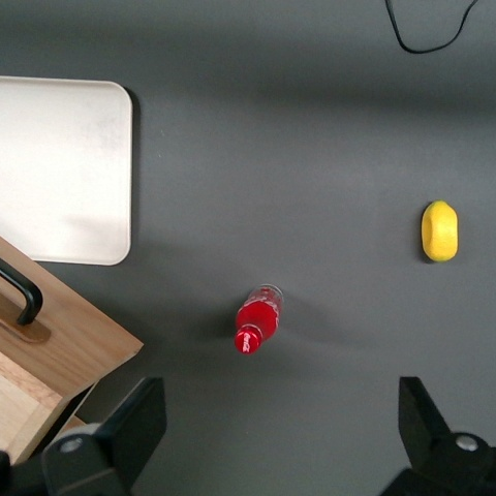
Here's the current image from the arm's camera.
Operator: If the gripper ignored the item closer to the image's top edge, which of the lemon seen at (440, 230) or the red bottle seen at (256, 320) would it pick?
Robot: the red bottle
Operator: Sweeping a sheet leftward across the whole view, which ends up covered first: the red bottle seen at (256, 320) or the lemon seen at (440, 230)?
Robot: the lemon
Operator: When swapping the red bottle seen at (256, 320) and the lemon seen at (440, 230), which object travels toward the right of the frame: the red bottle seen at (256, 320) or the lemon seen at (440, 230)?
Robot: the red bottle
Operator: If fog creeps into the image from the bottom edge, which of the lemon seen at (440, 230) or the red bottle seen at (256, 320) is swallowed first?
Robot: the red bottle
